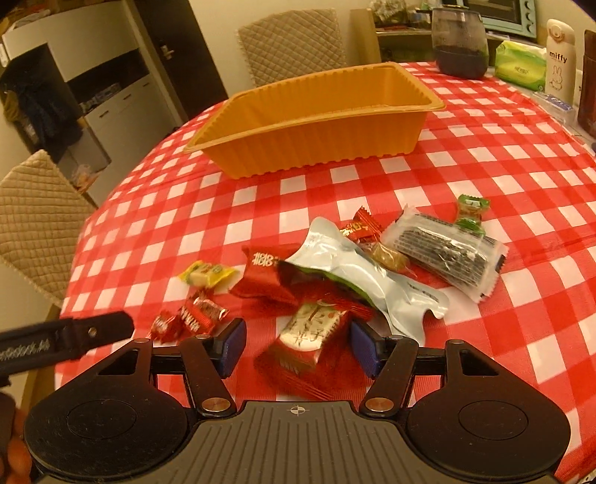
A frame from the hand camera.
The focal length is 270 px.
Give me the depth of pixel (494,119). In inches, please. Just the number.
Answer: 11.4
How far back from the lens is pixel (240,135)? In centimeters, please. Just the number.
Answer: 24.8
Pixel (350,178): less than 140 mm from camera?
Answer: No.
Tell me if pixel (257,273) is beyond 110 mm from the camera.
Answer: Yes.
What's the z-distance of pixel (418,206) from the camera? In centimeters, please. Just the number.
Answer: 22.7
